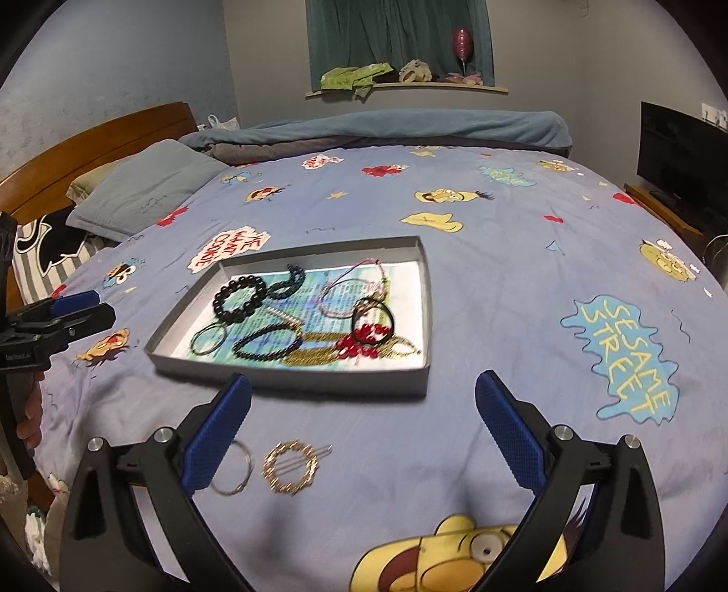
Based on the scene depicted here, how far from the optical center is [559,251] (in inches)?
12.46

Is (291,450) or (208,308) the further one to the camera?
(208,308)

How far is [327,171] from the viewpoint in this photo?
2.571 ft

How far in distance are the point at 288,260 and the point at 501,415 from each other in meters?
0.33

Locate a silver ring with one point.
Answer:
[235, 470]

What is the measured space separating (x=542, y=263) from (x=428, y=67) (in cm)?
246.2

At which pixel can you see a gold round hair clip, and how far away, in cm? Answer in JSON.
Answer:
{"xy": [291, 466], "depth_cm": 16.3}

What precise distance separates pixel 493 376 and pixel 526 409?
0.02 meters

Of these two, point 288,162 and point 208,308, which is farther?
point 288,162

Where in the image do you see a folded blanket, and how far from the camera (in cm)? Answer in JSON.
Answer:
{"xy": [386, 130], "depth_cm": 99.3}

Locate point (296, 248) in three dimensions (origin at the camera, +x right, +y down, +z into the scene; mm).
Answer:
(-82, -66, 353)

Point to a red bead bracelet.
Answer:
[361, 339]

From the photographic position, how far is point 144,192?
0.73 m

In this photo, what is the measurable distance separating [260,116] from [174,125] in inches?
38.16

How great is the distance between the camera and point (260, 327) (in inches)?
11.42

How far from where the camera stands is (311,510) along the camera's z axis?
139mm

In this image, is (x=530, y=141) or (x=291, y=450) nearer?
(x=291, y=450)

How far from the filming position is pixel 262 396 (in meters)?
0.21

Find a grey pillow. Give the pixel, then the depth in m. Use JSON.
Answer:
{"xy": [146, 186], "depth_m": 0.747}

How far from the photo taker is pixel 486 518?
11.5 cm

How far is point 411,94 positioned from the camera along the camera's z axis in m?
1.72

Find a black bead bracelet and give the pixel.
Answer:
[240,299]

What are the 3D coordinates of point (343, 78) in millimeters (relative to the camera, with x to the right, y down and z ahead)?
(-131, -1693, 1655)
